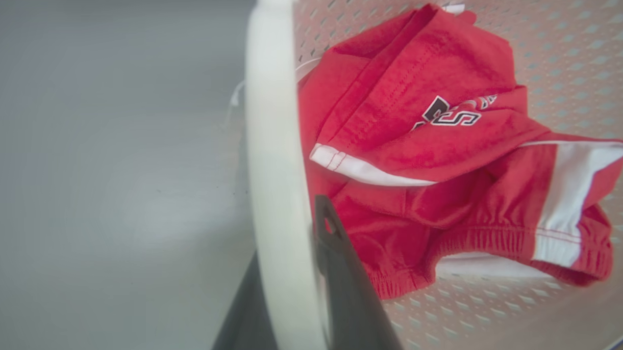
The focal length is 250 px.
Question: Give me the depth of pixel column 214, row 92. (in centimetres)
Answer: 19.7 cm.

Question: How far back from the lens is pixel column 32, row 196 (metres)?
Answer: Its depth is about 0.168 m.

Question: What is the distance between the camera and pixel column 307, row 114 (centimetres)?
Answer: 18.1 cm, roughly.

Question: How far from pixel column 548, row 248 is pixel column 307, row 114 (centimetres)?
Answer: roughly 16.1 cm

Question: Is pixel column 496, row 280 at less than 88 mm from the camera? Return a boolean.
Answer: false

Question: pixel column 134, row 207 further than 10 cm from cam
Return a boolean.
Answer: true

